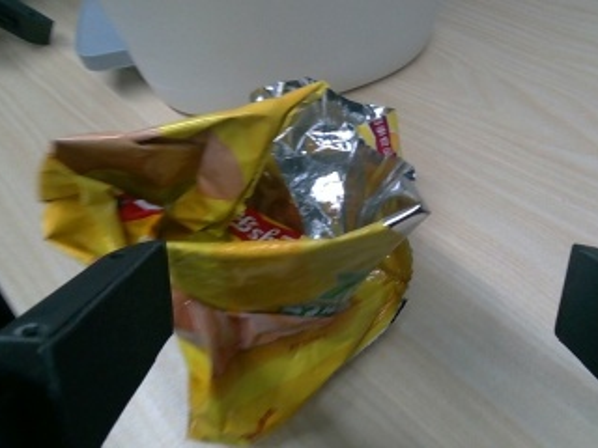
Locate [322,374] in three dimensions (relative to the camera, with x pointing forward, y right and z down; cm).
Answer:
(13.3, 0.8, 4.9)

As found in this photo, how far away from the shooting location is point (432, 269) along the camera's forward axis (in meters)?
0.169

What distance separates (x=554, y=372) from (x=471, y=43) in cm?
19.0

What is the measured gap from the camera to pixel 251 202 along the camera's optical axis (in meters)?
0.131

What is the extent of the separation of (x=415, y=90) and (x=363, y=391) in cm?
16.2

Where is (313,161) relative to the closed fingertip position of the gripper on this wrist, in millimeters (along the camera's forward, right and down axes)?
(13, -11, -26)

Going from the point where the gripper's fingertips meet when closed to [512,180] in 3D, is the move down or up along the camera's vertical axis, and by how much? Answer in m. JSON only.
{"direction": "up", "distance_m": 0.027}

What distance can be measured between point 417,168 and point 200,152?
11.5cm

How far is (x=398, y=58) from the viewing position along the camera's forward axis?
22.3 centimetres

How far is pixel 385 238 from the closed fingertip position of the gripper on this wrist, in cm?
0.9

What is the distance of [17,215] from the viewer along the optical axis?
0.705 ft

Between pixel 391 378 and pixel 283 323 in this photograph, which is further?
pixel 391 378

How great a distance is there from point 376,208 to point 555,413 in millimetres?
98

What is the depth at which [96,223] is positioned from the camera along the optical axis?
0.118 meters

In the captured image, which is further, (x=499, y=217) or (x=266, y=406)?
(x=499, y=217)

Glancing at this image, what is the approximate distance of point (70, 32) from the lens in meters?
0.303

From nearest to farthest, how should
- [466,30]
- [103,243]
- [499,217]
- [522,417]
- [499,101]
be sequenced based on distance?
1. [103,243]
2. [522,417]
3. [499,217]
4. [499,101]
5. [466,30]

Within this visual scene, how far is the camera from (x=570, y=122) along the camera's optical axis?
19.8 cm

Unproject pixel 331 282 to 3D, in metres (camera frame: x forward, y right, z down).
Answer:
(0.116, 0.010, 0.017)

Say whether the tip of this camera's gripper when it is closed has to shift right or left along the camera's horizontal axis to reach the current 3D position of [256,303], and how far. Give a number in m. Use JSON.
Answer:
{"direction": "left", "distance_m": 0.027}

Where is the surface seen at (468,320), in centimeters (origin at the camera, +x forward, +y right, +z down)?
(15.6, 6.7, 3.8)

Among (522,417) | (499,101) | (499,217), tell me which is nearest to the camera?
(522,417)

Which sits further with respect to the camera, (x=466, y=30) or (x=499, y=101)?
(x=466, y=30)

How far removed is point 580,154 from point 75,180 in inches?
8.35

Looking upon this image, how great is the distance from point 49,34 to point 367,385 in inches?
12.30

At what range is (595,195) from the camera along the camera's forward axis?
175mm

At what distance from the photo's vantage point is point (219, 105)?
0.725 feet
